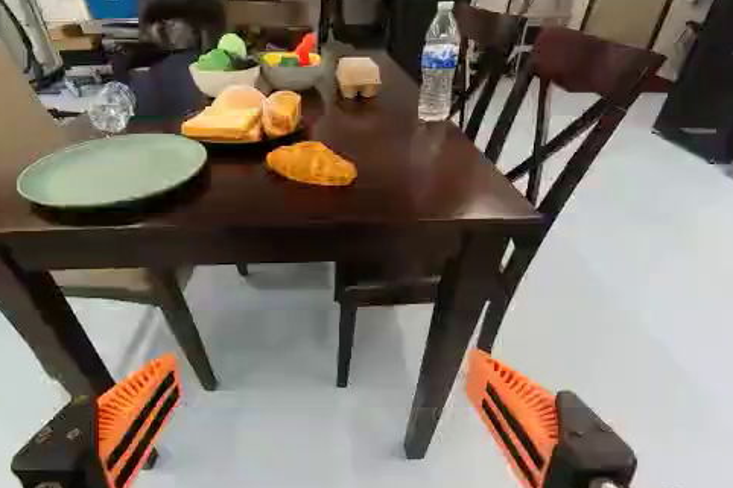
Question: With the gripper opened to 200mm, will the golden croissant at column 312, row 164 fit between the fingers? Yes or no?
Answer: Yes.

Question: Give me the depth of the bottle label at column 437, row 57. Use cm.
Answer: The bottle label at column 437, row 57 appears at a camera distance of 66cm.

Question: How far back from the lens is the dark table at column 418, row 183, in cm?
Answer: The dark table at column 418, row 183 lies at roughly 52cm from the camera.

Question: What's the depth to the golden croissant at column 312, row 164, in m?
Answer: The golden croissant at column 312, row 164 sits 0.50m from the camera.

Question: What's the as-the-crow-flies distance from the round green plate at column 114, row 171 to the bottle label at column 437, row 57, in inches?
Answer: Going straight from the round green plate at column 114, row 171 to the bottle label at column 437, row 57 covers 23in.

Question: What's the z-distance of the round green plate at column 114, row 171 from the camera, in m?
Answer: The round green plate at column 114, row 171 lies at roughly 0.55m from the camera.

